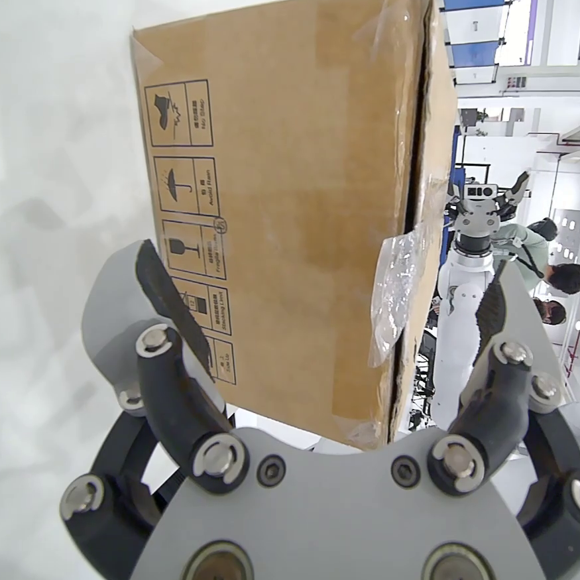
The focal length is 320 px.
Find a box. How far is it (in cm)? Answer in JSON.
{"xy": [299, 127], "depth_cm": 15.1}
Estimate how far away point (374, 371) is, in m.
0.171
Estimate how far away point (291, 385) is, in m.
0.196
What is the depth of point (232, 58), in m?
0.155
